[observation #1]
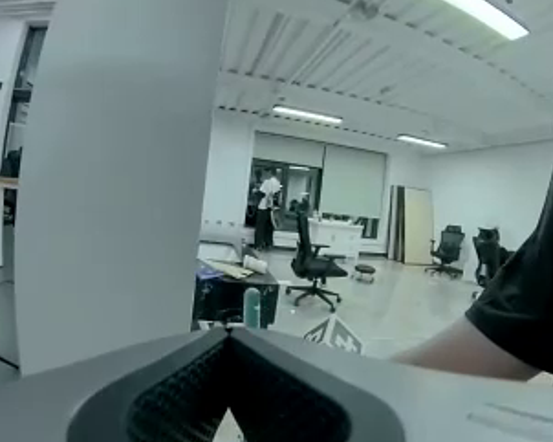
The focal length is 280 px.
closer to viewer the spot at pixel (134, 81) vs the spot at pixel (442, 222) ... spot at pixel (134, 81)
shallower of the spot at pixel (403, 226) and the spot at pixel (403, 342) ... spot at pixel (403, 342)
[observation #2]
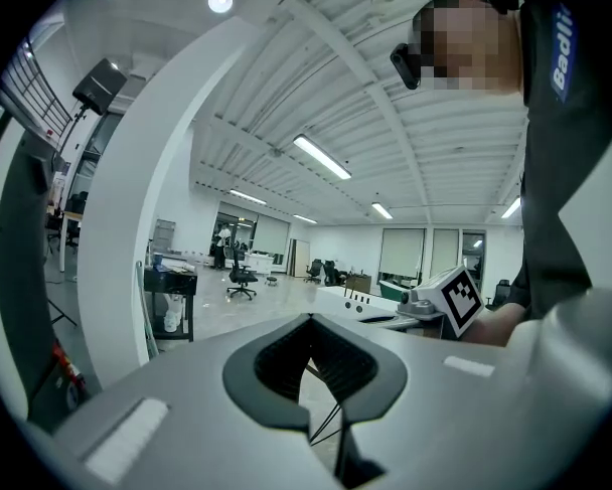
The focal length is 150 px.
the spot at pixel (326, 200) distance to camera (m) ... 4.42
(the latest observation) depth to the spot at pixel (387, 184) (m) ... 2.91
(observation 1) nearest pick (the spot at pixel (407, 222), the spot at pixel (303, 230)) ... spot at pixel (303, 230)
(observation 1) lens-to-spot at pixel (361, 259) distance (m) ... 5.47
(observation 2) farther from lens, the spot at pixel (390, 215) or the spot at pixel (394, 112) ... spot at pixel (390, 215)
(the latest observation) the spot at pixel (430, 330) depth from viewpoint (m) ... 0.13
